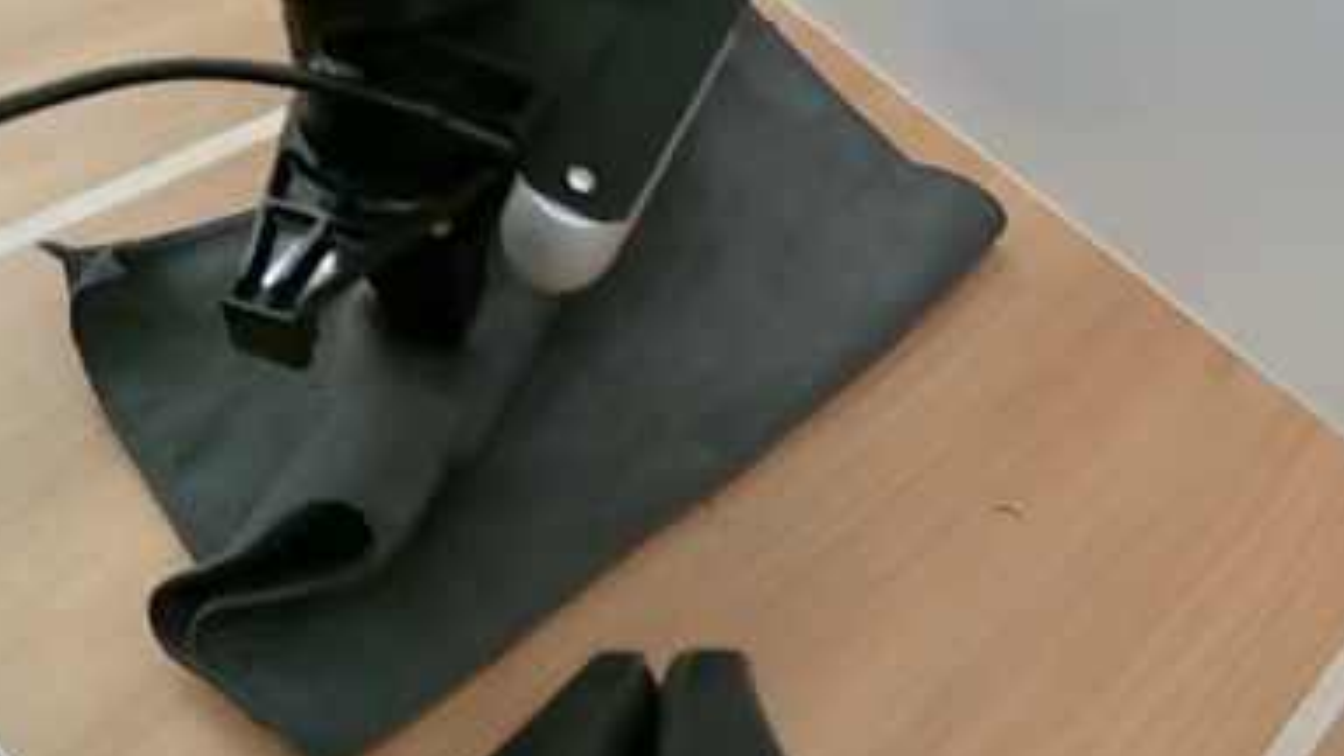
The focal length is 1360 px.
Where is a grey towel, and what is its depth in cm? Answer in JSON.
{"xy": [386, 505], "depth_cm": 43.0}
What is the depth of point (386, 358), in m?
0.439
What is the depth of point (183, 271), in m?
0.482
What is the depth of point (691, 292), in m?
0.535
